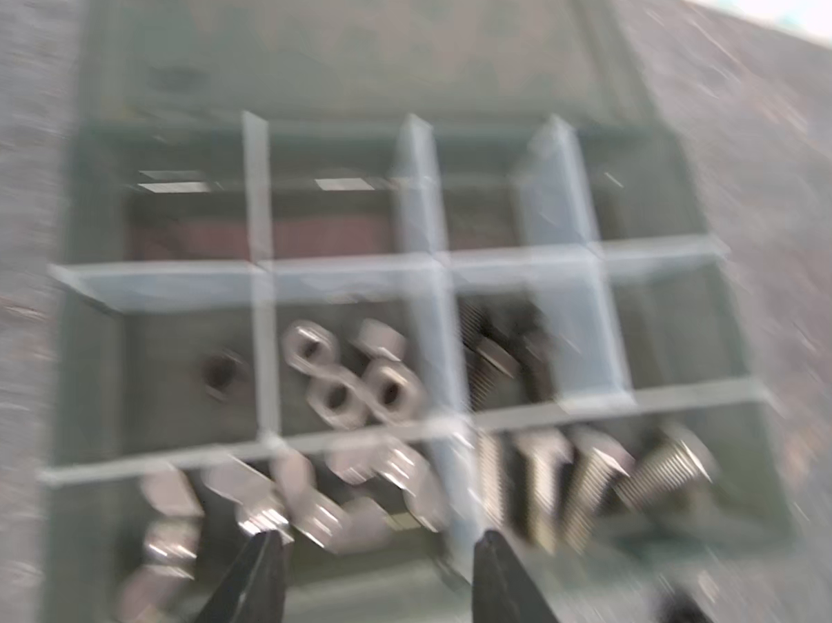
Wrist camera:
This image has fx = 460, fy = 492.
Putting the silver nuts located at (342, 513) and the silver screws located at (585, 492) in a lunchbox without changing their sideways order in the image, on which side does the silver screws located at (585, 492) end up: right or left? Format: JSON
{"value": "right"}
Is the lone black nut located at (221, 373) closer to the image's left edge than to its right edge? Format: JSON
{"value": "yes"}
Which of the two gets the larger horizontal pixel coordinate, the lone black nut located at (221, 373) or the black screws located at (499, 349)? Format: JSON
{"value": "the black screws"}
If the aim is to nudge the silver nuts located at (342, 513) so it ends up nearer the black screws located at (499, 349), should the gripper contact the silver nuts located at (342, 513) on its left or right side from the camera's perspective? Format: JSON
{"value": "left"}
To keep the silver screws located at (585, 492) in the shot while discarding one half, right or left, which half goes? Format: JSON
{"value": "left"}
